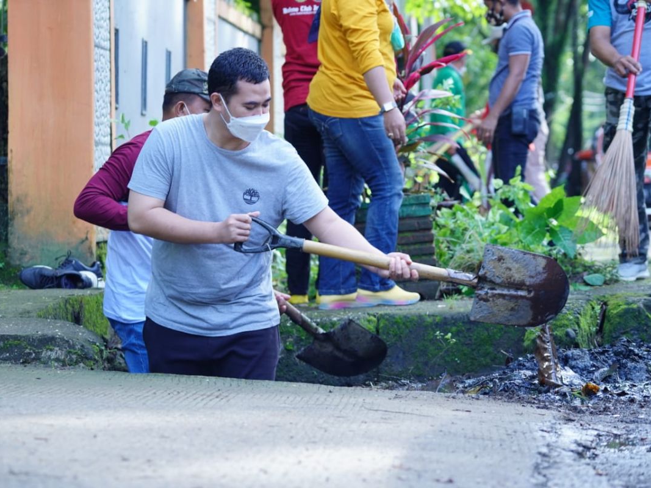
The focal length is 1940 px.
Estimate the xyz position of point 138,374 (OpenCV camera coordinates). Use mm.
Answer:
(-682, 476, 7097)

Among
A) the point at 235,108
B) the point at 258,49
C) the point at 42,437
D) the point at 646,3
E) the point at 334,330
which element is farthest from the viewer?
the point at 258,49

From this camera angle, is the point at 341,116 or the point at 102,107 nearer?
the point at 341,116

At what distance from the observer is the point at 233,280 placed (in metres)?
6.98

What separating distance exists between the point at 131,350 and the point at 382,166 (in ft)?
7.04

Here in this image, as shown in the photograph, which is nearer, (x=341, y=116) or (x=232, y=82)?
(x=232, y=82)

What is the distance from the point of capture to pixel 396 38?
9.97 metres

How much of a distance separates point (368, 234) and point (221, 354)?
106 inches

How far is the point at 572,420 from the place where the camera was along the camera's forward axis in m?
6.51

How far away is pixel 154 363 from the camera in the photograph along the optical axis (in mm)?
7317

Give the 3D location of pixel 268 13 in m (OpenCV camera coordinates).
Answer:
(-0.62, -2.50, 21.11)

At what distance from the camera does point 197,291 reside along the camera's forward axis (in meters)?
6.98

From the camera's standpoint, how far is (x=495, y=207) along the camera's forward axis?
1249 cm

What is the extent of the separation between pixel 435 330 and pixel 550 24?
96.9 ft

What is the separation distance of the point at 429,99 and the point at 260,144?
18.1ft

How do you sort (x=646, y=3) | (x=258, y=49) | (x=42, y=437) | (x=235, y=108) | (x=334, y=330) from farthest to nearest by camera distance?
1. (x=258, y=49)
2. (x=646, y=3)
3. (x=334, y=330)
4. (x=235, y=108)
5. (x=42, y=437)

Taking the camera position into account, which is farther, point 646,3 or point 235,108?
point 646,3

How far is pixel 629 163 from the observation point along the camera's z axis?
1015cm

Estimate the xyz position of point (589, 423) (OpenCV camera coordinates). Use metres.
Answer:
(0.88, 0.60, 6.46)

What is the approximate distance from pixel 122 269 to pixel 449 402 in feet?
5.32

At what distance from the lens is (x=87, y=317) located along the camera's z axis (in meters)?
9.55

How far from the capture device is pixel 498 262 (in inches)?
292

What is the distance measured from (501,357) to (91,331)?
2.16 meters
